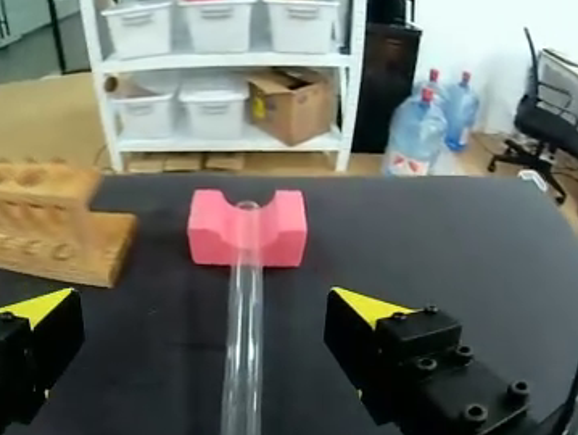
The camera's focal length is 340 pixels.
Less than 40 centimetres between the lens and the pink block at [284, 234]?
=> yep
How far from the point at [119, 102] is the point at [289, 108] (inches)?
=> 29.9 inches
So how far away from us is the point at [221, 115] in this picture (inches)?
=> 56.4 inches
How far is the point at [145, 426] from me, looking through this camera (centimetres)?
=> 15.1 centimetres
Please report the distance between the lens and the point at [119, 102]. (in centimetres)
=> 132.0 centimetres
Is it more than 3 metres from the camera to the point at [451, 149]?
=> nope
